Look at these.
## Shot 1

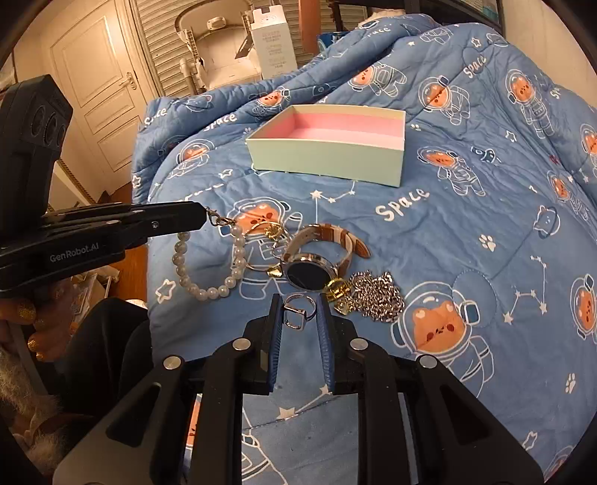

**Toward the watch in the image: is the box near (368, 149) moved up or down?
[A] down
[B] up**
[A]

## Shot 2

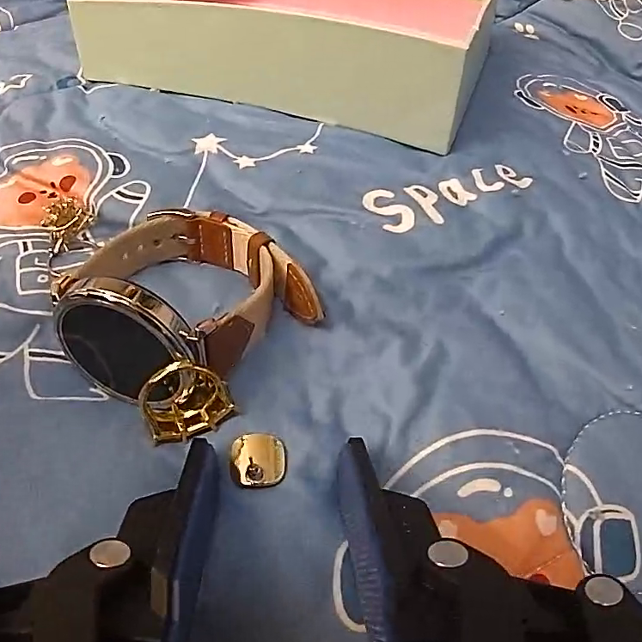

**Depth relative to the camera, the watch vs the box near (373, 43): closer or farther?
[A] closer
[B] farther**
[A]

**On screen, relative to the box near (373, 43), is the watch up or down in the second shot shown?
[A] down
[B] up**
[A]

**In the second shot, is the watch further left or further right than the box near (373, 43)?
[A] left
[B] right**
[A]

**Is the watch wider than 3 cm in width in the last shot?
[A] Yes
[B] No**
[A]

